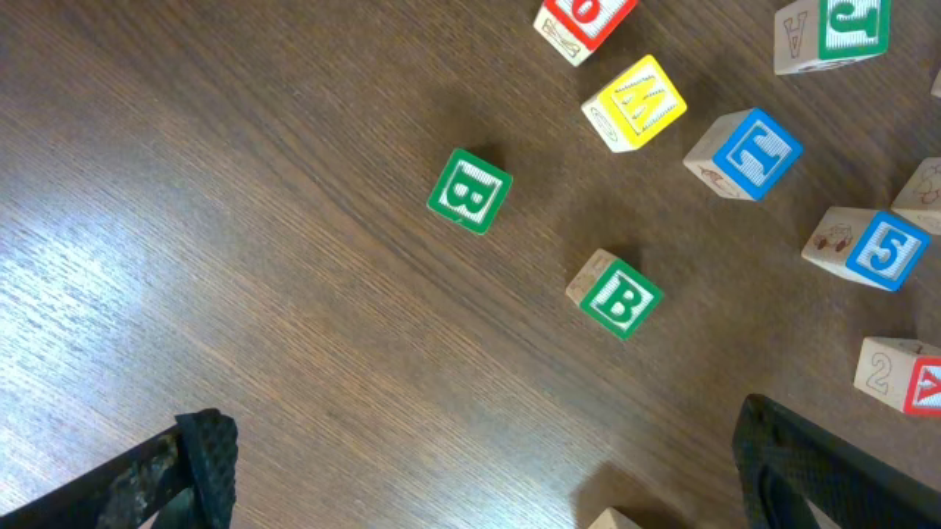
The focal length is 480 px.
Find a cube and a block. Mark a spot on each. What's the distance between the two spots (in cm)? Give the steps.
Cube: pixel (831, 31), depth ≈ 20.3 cm
Block: pixel (746, 152), depth ≈ 21.2 cm
Gap across the image ≈ 5.9 cm
Depth gap = 21.2 − 20.3 = 0.9 cm
Straight-line distance = √(gap across the image² + depth gap²) = √(5.9² + 0.9²) = 6.0 cm
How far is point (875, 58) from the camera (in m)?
0.23
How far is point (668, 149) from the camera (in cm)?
24.1
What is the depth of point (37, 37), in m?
0.23
